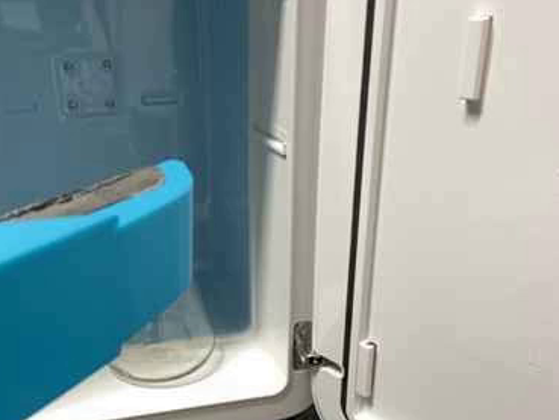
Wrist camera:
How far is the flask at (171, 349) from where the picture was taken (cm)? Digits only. 46.4
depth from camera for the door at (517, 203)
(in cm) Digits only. 29.6
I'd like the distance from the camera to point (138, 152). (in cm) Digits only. 54.7
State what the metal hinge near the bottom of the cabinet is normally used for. letting a door swing open and shut
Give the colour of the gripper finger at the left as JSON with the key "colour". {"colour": "blue"}
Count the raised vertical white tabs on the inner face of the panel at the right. two
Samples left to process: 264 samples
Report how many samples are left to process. 264 samples
